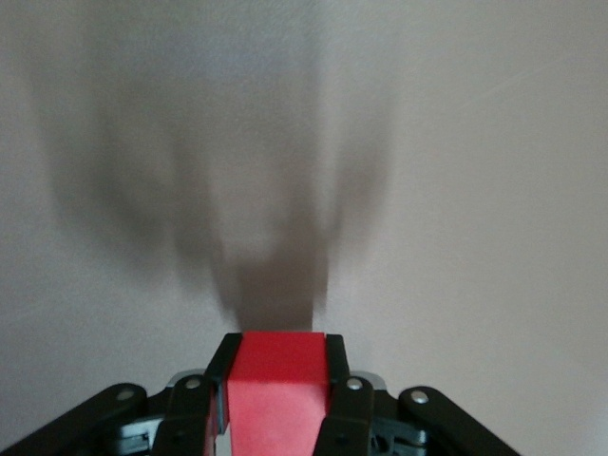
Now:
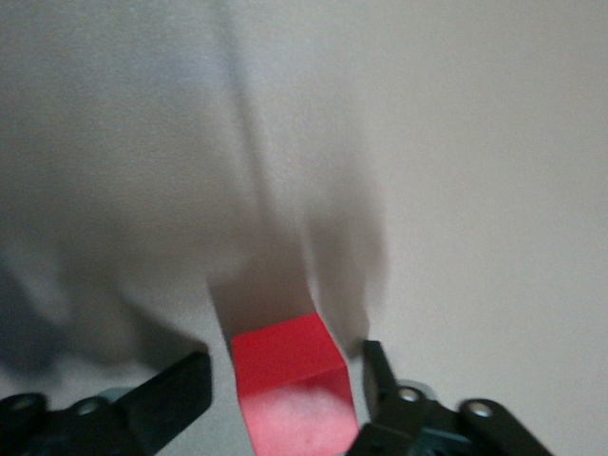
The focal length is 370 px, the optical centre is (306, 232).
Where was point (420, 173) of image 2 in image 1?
[388, 277]
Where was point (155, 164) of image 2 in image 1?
[203, 240]
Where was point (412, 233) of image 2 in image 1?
[376, 317]
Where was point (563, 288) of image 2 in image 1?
[493, 380]
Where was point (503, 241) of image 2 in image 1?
[447, 336]
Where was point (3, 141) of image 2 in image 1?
[111, 211]
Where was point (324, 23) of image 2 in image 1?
[336, 170]
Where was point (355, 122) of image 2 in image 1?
[346, 235]
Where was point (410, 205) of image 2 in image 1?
[378, 297]
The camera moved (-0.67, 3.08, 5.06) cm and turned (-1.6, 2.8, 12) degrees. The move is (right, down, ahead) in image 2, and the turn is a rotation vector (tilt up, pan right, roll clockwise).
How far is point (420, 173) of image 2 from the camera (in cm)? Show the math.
Same point in image 1: (388, 277)
Lens distortion: small
Corrected for the turn = (388, 277) rotated by (1.6, -2.8, -12) degrees = (376, 250)
Parallax in y = 250 - 173 = 77 px
Pixels from centre = 250 - 232 = 18 px
Depth = (focal length × move down - pixels from centre × move ahead) / parallax = (370 × 3.08 - 18 × 5.06) / 77 = (1139.6 - 91.08) / 77 = 1048.52 / 77 = 13.6 cm
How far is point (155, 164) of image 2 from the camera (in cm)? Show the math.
Same point in image 1: (203, 240)
Lens distortion: small
Corrected for the turn = (203, 240) rotated by (1.6, -2.8, -12) degrees = (186, 253)
Parallax in y = 253 - 164 = 89 px
Pixels from centre = 253 - 232 = 21 px
Depth = (focal length × move down - pixels from centre × move ahead) / parallax = (370 × 3.08 - 21 × 5.06) / 89 = (1139.6 - 106.26) / 89 = 1033.34 / 89 = 11.6 cm
